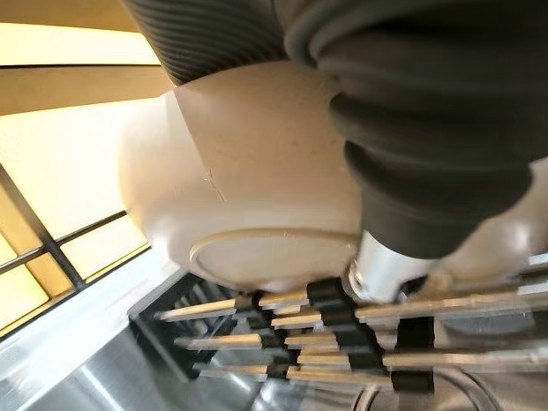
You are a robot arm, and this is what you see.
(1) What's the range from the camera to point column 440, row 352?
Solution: About 10.8cm from the camera.
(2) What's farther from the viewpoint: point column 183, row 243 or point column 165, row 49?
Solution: I think point column 183, row 243.
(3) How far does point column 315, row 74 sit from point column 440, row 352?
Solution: About 11.4cm.
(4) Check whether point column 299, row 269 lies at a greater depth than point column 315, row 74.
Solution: yes
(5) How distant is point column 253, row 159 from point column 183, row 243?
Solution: Somewhere around 5.1cm.
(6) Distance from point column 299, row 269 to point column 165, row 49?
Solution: About 8.8cm.
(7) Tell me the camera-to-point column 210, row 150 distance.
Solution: Somewhere near 10.1cm.
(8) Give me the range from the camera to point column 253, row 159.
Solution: Roughly 10.0cm from the viewpoint.
